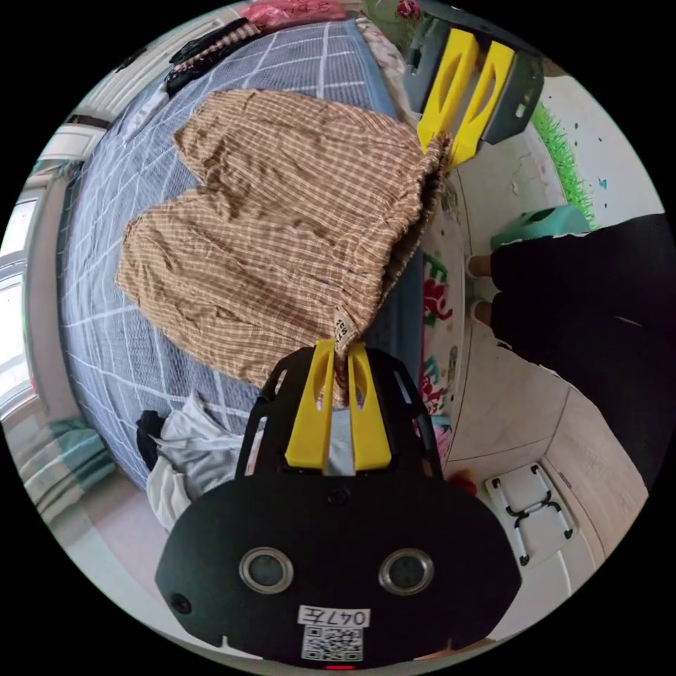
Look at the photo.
Depth reading at the surface at column 479, row 334? (Unit: mm) Digits only.
673
What's the camera depth reading for the surface at column 263, row 272? (Unit: mm) Digits only.
225
From this vantage point, how far off is the surface at column 480, row 289? (Unit: mm) Digits only.
644
how far away is the surface at column 429, row 241 from the camera in this shot
(Unit: mm) Digits only.
202
